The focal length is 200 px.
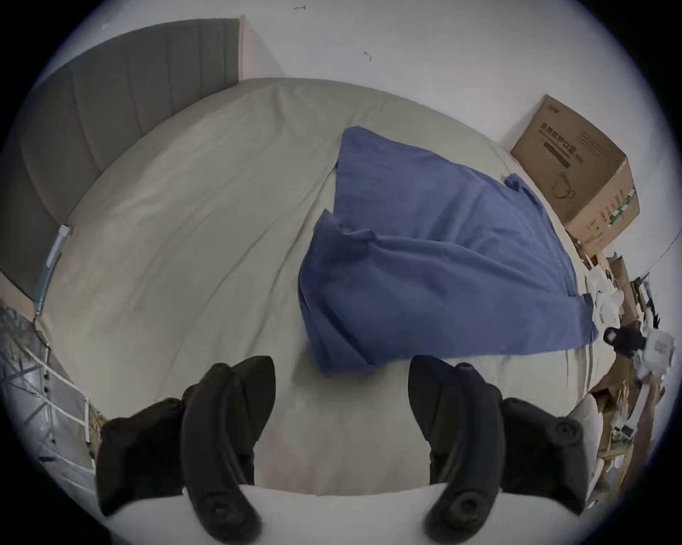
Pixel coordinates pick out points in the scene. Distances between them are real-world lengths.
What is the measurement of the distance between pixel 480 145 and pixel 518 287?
26.54 inches

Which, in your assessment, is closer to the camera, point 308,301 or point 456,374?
point 456,374

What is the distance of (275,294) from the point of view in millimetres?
153

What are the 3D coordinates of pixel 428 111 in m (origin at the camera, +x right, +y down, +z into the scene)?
(0.366, -0.685, 0.621)

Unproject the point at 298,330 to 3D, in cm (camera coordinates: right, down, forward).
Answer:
(-3.2, 4.2, 14.4)

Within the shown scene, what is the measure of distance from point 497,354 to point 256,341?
0.233 metres

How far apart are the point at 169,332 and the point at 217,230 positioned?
10.4 cm

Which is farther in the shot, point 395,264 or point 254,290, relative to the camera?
point 395,264

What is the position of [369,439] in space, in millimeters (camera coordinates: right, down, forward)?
(21, 121, 113)

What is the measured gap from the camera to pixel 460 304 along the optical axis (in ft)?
0.591

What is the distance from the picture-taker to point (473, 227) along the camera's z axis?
9.76 inches

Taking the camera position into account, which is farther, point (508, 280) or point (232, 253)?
point (508, 280)

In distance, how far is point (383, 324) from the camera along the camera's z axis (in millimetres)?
158

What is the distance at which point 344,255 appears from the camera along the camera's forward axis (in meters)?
0.181

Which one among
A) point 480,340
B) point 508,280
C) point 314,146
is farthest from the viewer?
point 314,146

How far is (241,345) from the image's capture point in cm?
12.9

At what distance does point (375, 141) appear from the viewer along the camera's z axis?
12.17 inches

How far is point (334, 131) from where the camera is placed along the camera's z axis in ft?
1.025

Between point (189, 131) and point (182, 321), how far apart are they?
1.353 ft

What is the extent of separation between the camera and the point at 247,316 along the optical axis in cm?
14.0

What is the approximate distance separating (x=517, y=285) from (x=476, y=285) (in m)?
0.088

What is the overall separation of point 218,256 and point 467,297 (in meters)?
0.245

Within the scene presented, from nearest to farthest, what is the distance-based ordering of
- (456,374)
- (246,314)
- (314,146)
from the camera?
(456,374) < (246,314) < (314,146)
